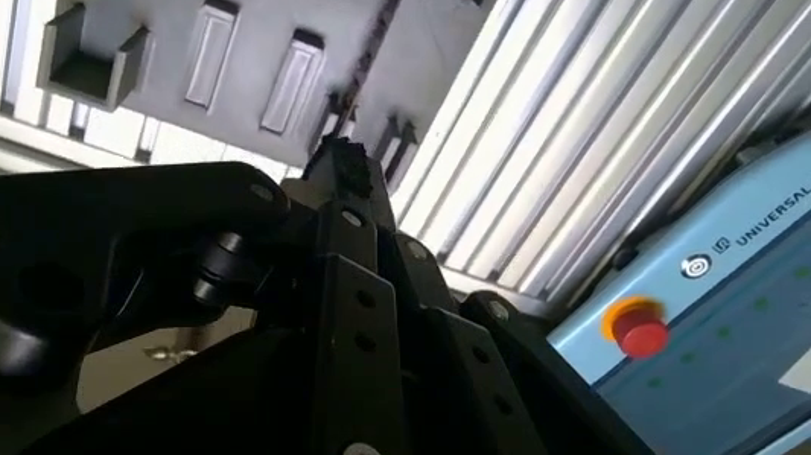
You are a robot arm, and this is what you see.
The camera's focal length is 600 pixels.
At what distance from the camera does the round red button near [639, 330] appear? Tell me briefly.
The range from the camera to the round red button near [639, 330] is 349 millimetres.
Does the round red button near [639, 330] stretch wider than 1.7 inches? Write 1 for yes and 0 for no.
0
